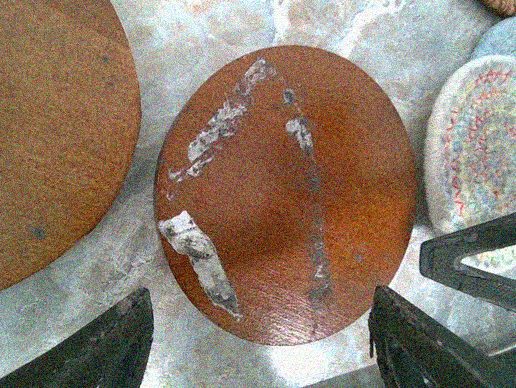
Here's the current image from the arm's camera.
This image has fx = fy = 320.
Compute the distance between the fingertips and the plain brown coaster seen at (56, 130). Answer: 7.5 centimetres
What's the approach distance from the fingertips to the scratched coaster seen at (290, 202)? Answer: 2.9 centimetres
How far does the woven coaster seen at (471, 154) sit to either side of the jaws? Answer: 10.6 centimetres to the right
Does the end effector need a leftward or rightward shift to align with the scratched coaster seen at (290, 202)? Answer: Right
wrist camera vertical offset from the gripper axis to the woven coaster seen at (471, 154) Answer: 1.9 centimetres up
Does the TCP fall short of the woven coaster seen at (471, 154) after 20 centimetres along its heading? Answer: No
